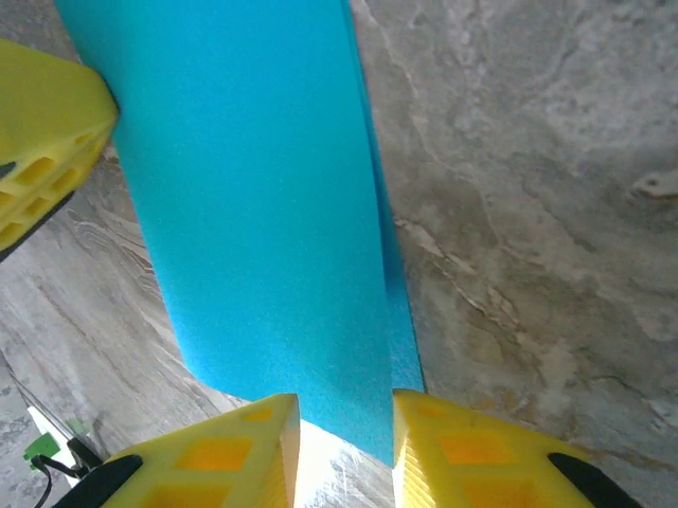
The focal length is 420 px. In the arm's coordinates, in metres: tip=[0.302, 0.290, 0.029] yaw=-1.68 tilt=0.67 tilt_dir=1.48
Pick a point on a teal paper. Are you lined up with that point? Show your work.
Teal paper: pixel (246, 143)
Going straight down, the gripper lands at: (373, 381)
Offset right in the picture: about -0.035 m
Offset up in the picture: about 0.054 m
Picture right, in the arm's axes = (cos(yaw), sin(yaw)) = (cos(-1.68), sin(-1.68)) = (-0.109, -0.994)
Picture up, in the arm's axes = (-sin(yaw), cos(yaw)) = (0.994, -0.109)
Move = offset right * picture right + offset up * picture up = -0.035 * (-0.109, -0.994) + 0.054 * (0.994, -0.109) = (0.057, 0.029) m
Goal = tip + move = (0.302, 0.290) + (0.057, 0.029) = (0.359, 0.319) m
Length of the move = sqrt(0.057^2 + 0.029^2) = 0.064 m
Lined up (within 0.02 m)? 0.064 >= 0.02, so no
